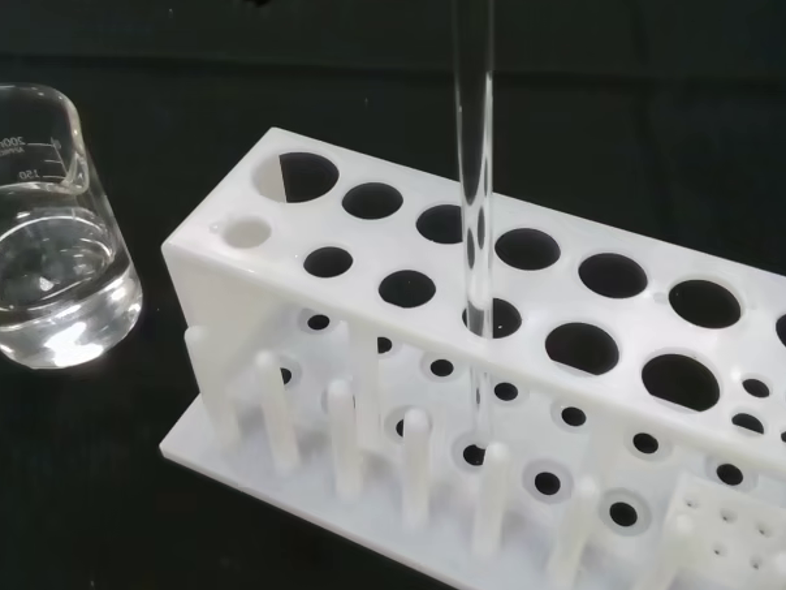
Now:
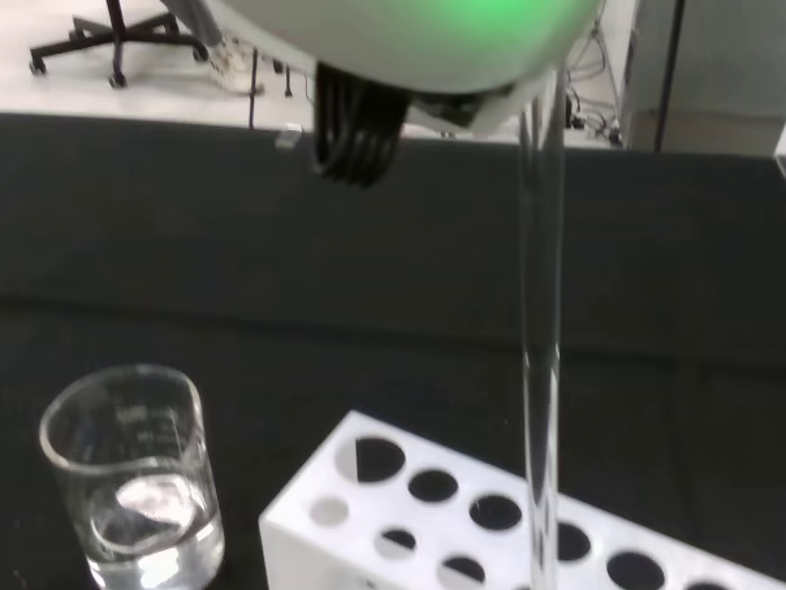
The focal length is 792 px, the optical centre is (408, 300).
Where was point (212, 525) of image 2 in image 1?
[124, 276]
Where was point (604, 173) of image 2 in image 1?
out of view
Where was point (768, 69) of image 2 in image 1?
out of view
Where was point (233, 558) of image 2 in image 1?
[154, 311]
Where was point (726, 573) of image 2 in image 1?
[719, 269]
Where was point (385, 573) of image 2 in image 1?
[316, 293]
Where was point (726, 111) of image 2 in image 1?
out of view
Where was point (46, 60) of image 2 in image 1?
out of view
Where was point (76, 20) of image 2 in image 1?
out of view
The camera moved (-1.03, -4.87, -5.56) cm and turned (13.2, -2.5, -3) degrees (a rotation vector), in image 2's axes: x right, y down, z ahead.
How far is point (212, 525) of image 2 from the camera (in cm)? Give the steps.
In image 1: (124, 276)
Lens distortion: small
Corrected for the turn = (124, 276) rotated by (-13.2, 2.5, 3) degrees = (155, 445)
Parallax in y = 445 − 525 = -80 px
Pixels from centre = 445 − 300 = 145 px
Depth = (focal length × move down − pixels from centre × move ahead) ÷ parallax = (792 × (-4.87) − 145 × (-5.56)) ÷ (-80) = (-3857.04 − (-806.2)) ÷ (-80) = -3050.84 ÷ (-80) = 38.1 cm
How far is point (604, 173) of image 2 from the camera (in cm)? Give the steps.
In image 1: out of view, so can't triangulate
Estimated depth ≈ 76.0 cm
